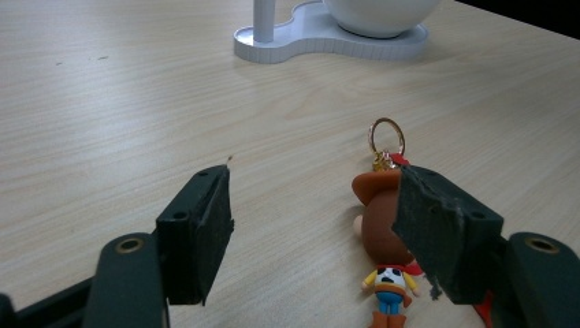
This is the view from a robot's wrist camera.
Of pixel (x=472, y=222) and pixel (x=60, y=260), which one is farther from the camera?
pixel (x=60, y=260)

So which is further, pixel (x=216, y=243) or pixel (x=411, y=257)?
pixel (x=411, y=257)

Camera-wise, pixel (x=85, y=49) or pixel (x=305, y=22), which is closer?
pixel (x=85, y=49)

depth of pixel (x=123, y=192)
approx. 6.1 inches

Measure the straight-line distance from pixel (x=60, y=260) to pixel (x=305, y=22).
approx. 12.3 inches

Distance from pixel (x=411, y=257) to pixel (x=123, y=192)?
approx. 5.6 inches

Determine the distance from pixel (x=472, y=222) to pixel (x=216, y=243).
approx. 2.5 inches

